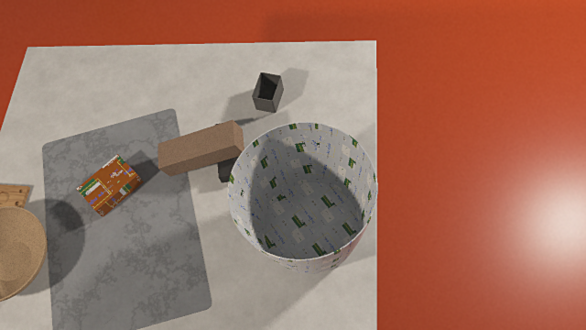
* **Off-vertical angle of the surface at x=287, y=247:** 90 degrees
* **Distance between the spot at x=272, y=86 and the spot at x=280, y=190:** 25.2 centimetres
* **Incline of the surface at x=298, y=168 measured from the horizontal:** 80 degrees
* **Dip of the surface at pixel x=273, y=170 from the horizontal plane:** 80 degrees
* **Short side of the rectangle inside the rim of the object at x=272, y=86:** 4.3 centimetres
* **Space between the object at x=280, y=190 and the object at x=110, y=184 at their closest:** 25.7 centimetres
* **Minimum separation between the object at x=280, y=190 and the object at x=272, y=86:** 16.4 centimetres
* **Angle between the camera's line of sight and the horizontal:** 63 degrees
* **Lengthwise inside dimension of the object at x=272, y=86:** 6.1 centimetres
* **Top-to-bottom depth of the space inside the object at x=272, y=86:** 4.6 centimetres
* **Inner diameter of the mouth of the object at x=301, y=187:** 24.0 centimetres
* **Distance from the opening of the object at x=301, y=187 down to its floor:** 18.5 centimetres
